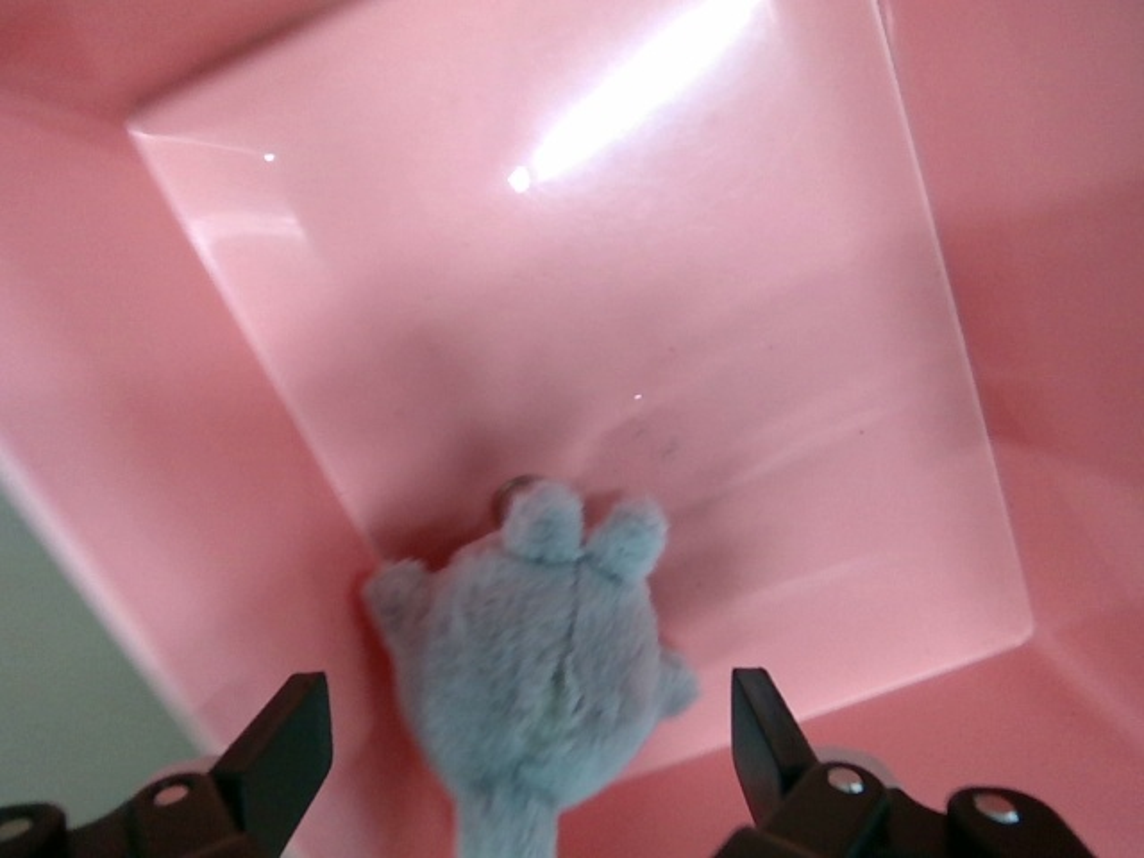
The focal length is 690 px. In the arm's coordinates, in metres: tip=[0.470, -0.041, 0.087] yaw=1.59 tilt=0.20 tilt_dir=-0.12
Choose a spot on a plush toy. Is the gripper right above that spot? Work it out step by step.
Plush toy: pixel (538, 678)
Going straight down, the gripper lands at: (543, 581)
Offset right in the image ≈ 0.000 m
Offset up in the image ≈ -0.023 m
Image right, in the arm's axes = (cos(yaw), sin(yaw)) = (cos(1.59), sin(1.59)) = (-0.019, 1.000)
Image up, in the arm's axes = (-sin(yaw), cos(yaw)) = (-1.000, -0.019)
Move = offset right × image right + offset up × image up = 0.000 × (-0.019, 1.000) + (-0.023) × (-1.000, -0.019) = (0.023, 0.000) m
Goal = tip + move = (0.470, -0.041) + (0.023, 0.000) = (0.493, -0.041) m
Distance to move = √(0.023² + 0.000²) = 0.023 m
Lined up (within 0.02 m)? 0.023 ≥ 0.02, so no
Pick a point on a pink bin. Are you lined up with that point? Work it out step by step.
Pink bin: pixel (780, 267)
Going straight down, the gripper lands at: (543, 581)
Offset right in the image ≈ 0.076 m
Offset up in the image ≈ 0.090 m
Image right, in the arm's axes = (cos(yaw), sin(yaw)) = (cos(1.59), sin(1.59)) = (-0.019, 1.000)
Image up, in the arm's axes = (-sin(yaw), cos(yaw)) = (-1.000, -0.019)
Move = offset right × image right + offset up × image up = 0.076 × (-0.019, 1.000) + 0.090 × (-1.000, -0.019) = (-0.091, 0.074) m
Goal = tip + move = (0.470, -0.041) + (-0.091, 0.074) = (0.379, 0.033) m
Distance to move = √((-0.091)² + 0.074²) = 0.117 m
Lined up (within 0.02 m)? 0.117 ≥ 0.02, so no
